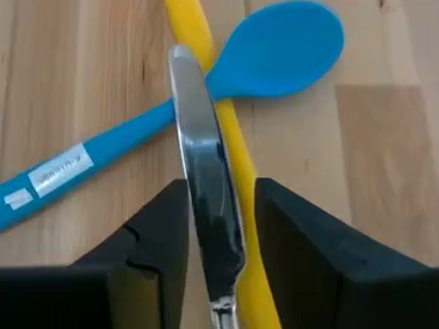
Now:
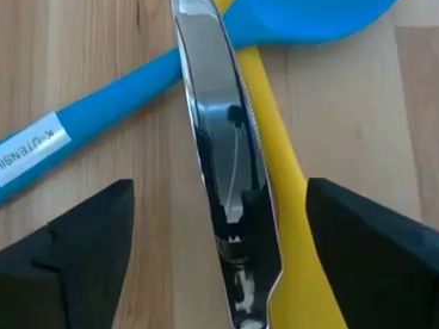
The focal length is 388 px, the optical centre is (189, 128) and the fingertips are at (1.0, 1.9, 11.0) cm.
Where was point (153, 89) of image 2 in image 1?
[153, 129]
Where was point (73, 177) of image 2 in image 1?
[92, 192]
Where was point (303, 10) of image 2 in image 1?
[265, 74]
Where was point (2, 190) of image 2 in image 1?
[41, 200]
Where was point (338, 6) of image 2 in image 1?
[289, 72]
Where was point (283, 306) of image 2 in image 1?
[247, 291]
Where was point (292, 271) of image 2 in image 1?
[254, 265]
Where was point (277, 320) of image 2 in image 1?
[242, 301]
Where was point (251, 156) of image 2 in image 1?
[227, 181]
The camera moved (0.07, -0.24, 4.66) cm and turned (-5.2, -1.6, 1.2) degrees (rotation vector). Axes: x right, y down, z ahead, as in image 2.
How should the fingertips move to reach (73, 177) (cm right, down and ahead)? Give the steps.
In image 1: (92, 192)
Lens distortion: small
With the camera's turn undone = (92, 192) rotated by (5.2, 1.6, -1.2) degrees = (105, 158)
Parallax in x = 105 - 73 = 32 px
Pixels from centre = 105 - 189 = -84 px
Depth = (focal length * move right - pixels from centre * move ahead) / parallax = (388 * 0.07 - (-84) * 4.66) / 32 = (27.16 - (-391.44)) / 32 = 418.6 / 32 = 13.1 cm
Right of the camera = (x - centre x) * depth / focal length = (73 - 189) * 13.1 / 388 = -3.9 cm
Down from the camera = (y - centre y) * depth / focal length = (177 - 128) * 13.1 / 388 = 1.7 cm
From the fingertips = (right, down, depth) - fingertips = (-3.9, 1.7, 13.1) - (1.0, 1.9, 11.0) = (-4.9, -0.2, 2.1) cm
Would closing now pinch that exact spot? no
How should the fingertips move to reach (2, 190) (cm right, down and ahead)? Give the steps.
In image 1: (41, 200)
Lens distortion: small
With the camera's turn undone = (41, 200) rotated by (5.2, 1.6, -1.2) degrees = (56, 166)
Parallax in x = 56 - 2 = 54 px
Pixels from centre = 56 - 189 = -133 px
Depth = (focal length * move right - pixels from centre * move ahead) / parallax = (388 * 0.07 - (-133) * 4.66) / 54 = (27.16 - (-619.78)) / 54 = 646.94 / 54 = 12.0 cm
Right of the camera = (x - centre x) * depth / focal length = (2 - 189) * 12.0 / 388 = -5.8 cm
Down from the camera = (y - centre y) * depth / focal length = (190 - 128) * 12.0 / 388 = 1.9 cm
From the fingertips = (right, down, depth) - fingertips = (-5.8, 1.9, 12.0) - (1.0, 1.9, 11.0) = (-6.8, 0.0, 1.0) cm
Would closing now pinch that exact spot? no
